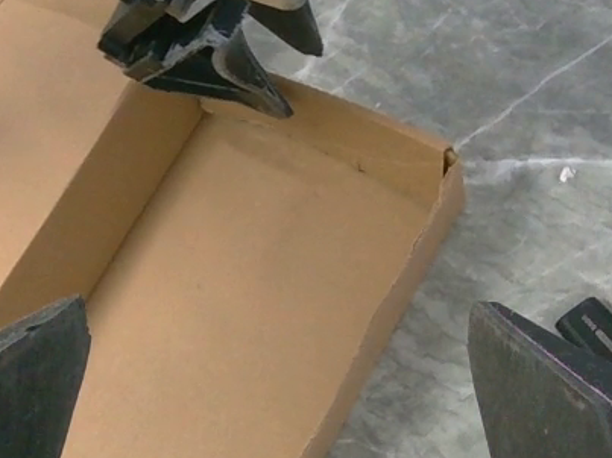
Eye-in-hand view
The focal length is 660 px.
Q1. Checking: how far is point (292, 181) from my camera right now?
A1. 39.5 centimetres from the camera.

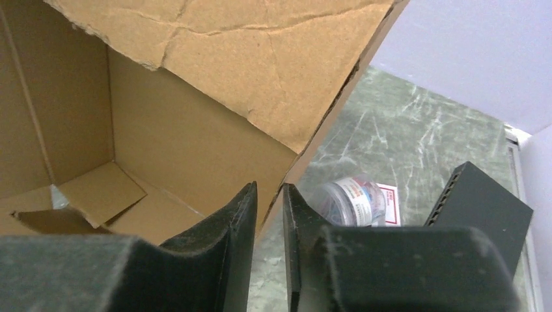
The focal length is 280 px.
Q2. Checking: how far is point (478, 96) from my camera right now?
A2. 46.0 centimetres from the camera.

